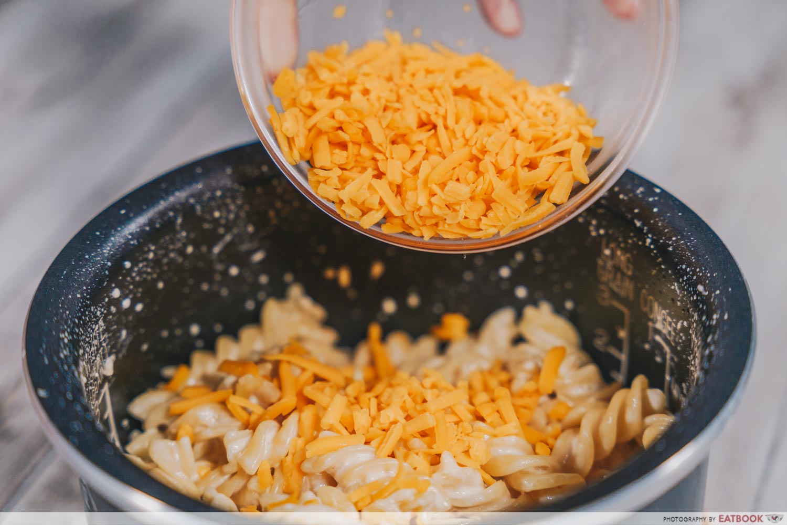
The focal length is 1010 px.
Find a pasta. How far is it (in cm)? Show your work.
Pixel: (390, 415)
Endpoints: (134, 415), (665, 411)
Span in the image = √((665 − 134)² + (415 − 411)²) = 531 px
Physical span ≈ 14.3 cm
Distance = focal length × physical span ÷ span in the image = 1010 × 14.3 ÷ 531 = 27.2 cm
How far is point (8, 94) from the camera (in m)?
0.347
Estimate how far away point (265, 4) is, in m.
0.279
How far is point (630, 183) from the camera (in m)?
0.281
